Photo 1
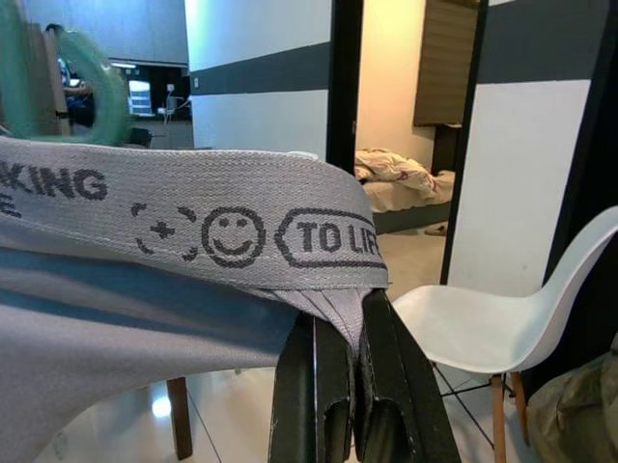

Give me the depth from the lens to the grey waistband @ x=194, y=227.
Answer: approx. 9.7 centimeters
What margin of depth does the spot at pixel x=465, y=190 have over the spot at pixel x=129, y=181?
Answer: approx. 101.2 centimeters
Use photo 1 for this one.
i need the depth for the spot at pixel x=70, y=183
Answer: approx. 10.3 centimeters
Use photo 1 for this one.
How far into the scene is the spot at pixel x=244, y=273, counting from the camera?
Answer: approx. 9.5 centimeters
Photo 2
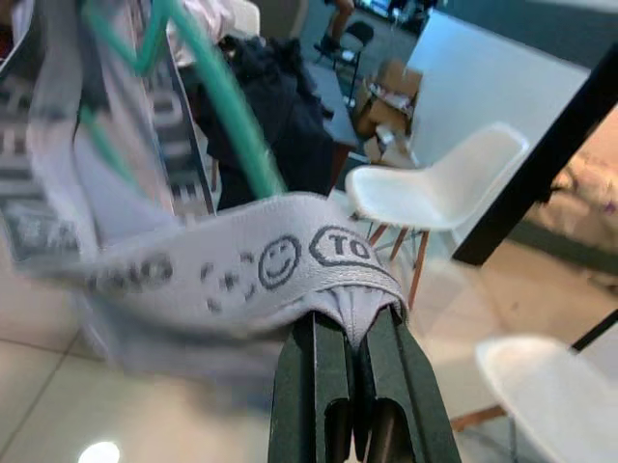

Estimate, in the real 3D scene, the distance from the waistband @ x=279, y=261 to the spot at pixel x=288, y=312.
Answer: approx. 1.5 centimeters
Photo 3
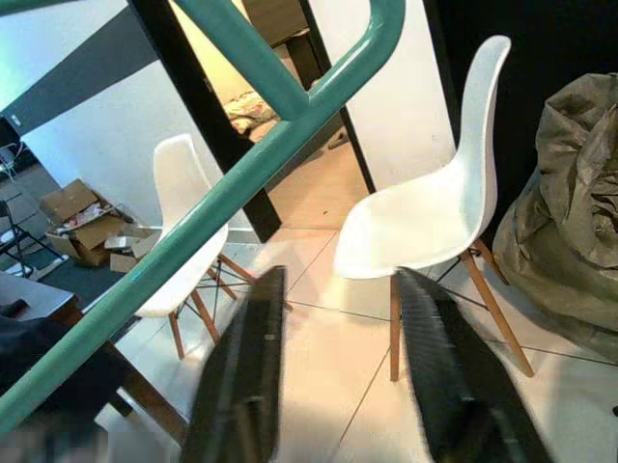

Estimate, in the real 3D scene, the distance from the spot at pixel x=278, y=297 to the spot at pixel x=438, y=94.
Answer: approx. 105.2 centimeters
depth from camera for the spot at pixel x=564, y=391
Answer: approx. 85.1 centimeters
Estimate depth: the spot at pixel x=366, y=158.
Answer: approx. 127.9 centimeters
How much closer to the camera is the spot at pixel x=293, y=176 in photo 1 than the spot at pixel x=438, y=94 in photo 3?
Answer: 93.4 centimeters
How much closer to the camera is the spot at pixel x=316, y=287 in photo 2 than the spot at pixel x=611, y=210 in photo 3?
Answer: 63.4 centimeters
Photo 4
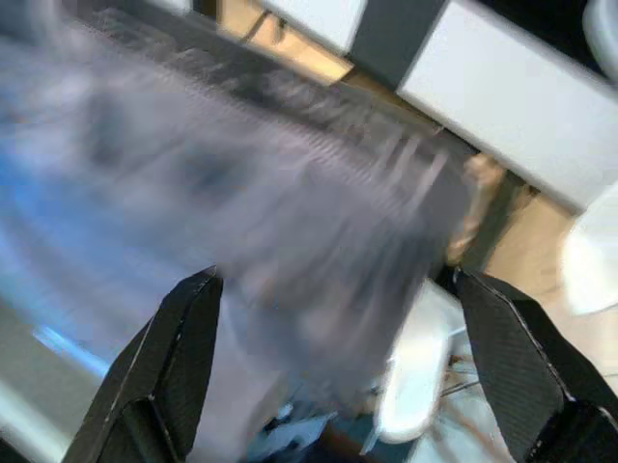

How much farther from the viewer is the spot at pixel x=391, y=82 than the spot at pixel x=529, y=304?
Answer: approx. 103.1 centimeters
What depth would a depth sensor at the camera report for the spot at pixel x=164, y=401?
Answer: approx. 7.0 centimeters
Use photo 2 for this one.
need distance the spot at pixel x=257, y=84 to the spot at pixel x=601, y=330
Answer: approx. 114.0 centimeters
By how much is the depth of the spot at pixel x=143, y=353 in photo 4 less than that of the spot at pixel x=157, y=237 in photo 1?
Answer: 2.4 centimeters
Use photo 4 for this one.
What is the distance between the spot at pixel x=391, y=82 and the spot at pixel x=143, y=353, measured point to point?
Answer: approx. 116.0 centimeters
